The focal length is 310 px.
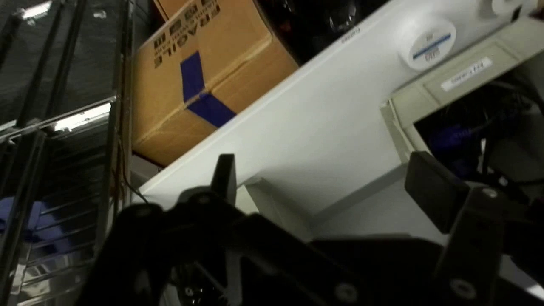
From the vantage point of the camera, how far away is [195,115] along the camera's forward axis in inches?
21.23

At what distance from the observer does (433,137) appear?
41.9 cm

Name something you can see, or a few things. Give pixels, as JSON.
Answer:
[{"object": "white roll", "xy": [429, 43]}]

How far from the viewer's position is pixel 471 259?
76 millimetres

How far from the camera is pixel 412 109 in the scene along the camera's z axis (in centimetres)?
38.0

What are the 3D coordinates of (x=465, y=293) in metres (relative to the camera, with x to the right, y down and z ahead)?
(0.041, 0.030, 0.066)

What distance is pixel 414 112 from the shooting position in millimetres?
377

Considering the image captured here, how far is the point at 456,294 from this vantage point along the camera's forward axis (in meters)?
0.07

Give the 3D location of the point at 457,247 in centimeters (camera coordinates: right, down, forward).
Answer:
(4.7, 2.4, 7.9)

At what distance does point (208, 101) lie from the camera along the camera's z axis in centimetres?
52.4

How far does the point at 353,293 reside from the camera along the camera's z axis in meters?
0.07
